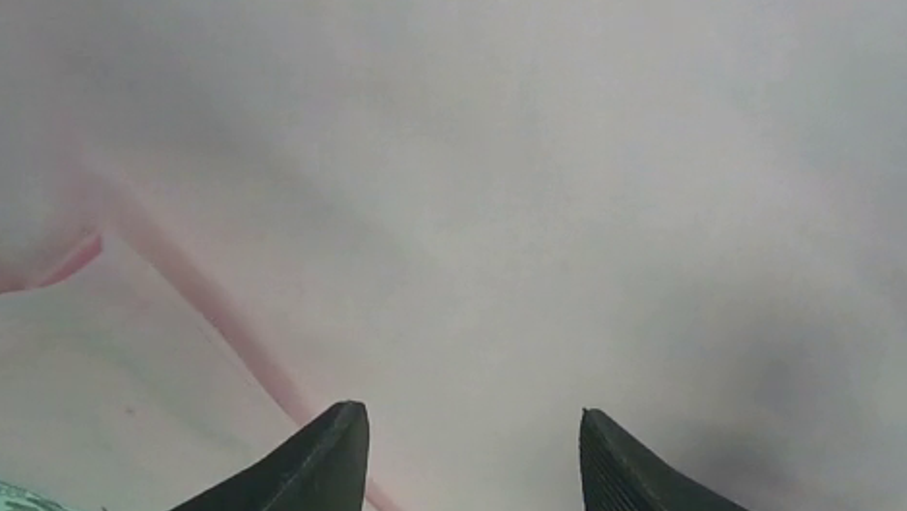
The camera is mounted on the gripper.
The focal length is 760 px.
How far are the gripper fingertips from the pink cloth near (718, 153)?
The distance separating the pink cloth from the fingertips is 13.2 cm.
